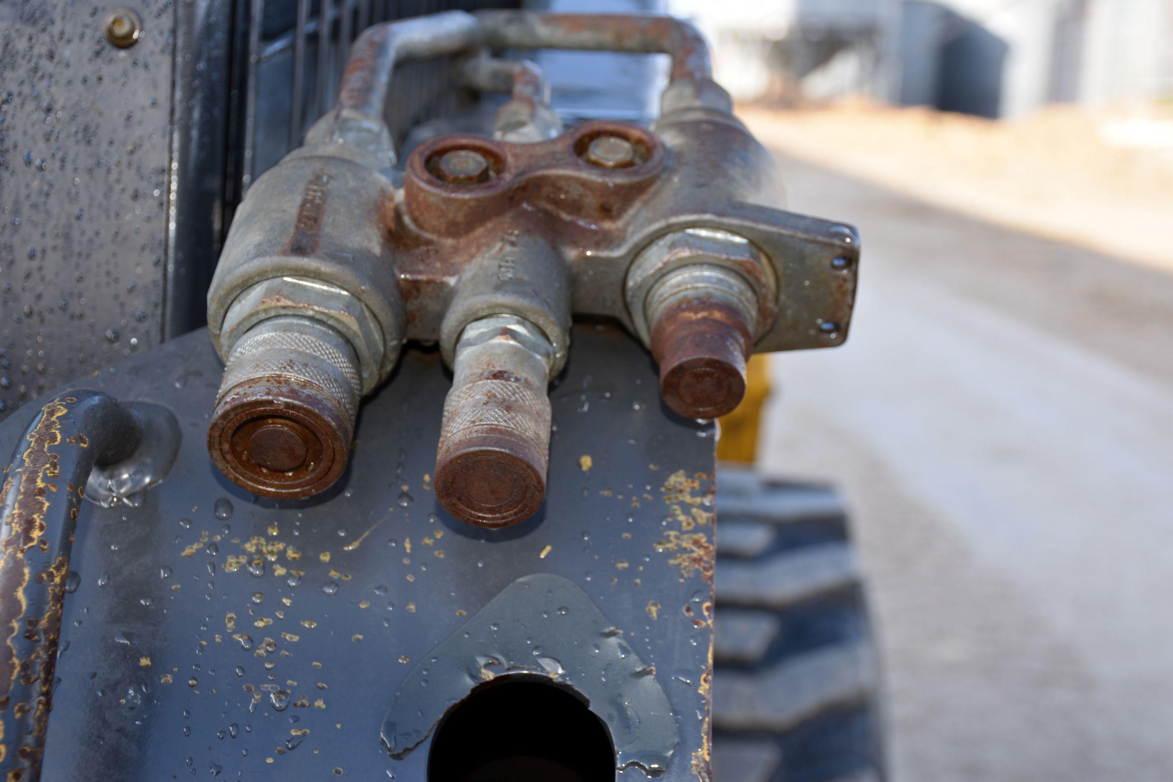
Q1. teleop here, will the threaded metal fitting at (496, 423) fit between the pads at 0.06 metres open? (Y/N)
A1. Y

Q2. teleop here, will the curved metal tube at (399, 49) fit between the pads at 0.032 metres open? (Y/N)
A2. Y

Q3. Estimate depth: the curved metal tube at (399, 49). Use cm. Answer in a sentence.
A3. Looking through the camera, the curved metal tube at (399, 49) is about 63.6 centimetres away.

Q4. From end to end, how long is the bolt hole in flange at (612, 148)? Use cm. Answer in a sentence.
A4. The span of the bolt hole in flange at (612, 148) along its longest direction is 2.5 centimetres.

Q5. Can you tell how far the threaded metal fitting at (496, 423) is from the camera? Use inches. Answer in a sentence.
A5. The threaded metal fitting at (496, 423) lies at roughly 18.9 inches from the camera.

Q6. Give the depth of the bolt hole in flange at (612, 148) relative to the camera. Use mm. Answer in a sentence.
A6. From the lens, the bolt hole in flange at (612, 148) is about 558 millimetres away.

